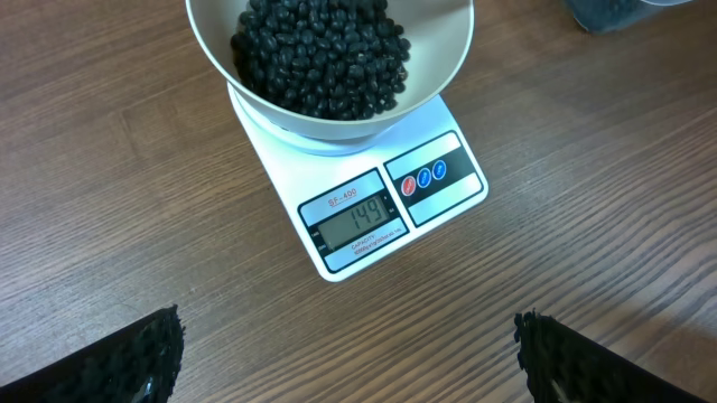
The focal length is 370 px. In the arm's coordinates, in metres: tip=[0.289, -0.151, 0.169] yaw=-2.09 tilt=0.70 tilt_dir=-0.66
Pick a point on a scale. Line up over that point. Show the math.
Scale: at (374, 188)
Where the gripper would land: (328, 304)
Offset right in the image: about 0.031 m
Offset up in the image: about 0.086 m
Image right, in the arm's axes = (cos(yaw), sin(yaw)) = (cos(-2.09), sin(-2.09)) = (-0.496, -0.868)
Image up, in the arm's axes = (-sin(yaw), cos(yaw)) = (0.868, -0.496)
Move = offset right * image right + offset up * image up = 0.031 * (-0.496, -0.868) + 0.086 * (0.868, -0.496) = (0.059, -0.070) m
Target = tip + move = (0.289, -0.151) + (0.059, -0.070) = (0.348, -0.221) m
Distance to move = sqrt(0.059^2 + (-0.070)^2) = 0.092 m
Lined up to begin with (within 0.02 m)? 0.092 >= 0.02, so no
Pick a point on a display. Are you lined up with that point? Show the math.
Display: at (366, 214)
Where the gripper would land: (328, 304)
Offset right in the image: about 0.026 m
Offset up in the image: about 0.067 m
Image right, in the arm's axes = (cos(yaw), sin(yaw)) = (cos(-2.09), sin(-2.09)) = (-0.496, -0.868)
Image up, in the arm's axes = (-sin(yaw), cos(yaw)) = (0.868, -0.496)
Move = offset right * image right + offset up * image up = 0.026 * (-0.496, -0.868) + 0.067 * (0.868, -0.496) = (0.045, -0.056) m
Target = tip + move = (0.289, -0.151) + (0.045, -0.056) = (0.334, -0.207) m
Distance to move = sqrt(0.045^2 + (-0.056)^2) = 0.072 m
Lined up (within 0.02 m)? 0.072 >= 0.02, so no
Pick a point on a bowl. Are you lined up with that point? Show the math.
Bowl: at (437, 20)
Where the gripper would land: (328, 304)
Offset right in the image: about 0.067 m
Offset up in the image: about 0.195 m
Image right, in the arm's axes = (cos(yaw), sin(yaw)) = (cos(-2.09), sin(-2.09)) = (-0.496, -0.868)
Image up, in the arm's axes = (-sin(yaw), cos(yaw)) = (0.868, -0.496)
Move = offset right * image right + offset up * image up = 0.067 * (-0.496, -0.868) + 0.195 * (0.868, -0.496) = (0.136, -0.155) m
Target = tip + move = (0.289, -0.151) + (0.136, -0.155) = (0.425, -0.306) m
Distance to move = sqrt(0.136^2 + (-0.155)^2) = 0.206 m
Lined up (within 0.02 m)? 0.206 >= 0.02, so no
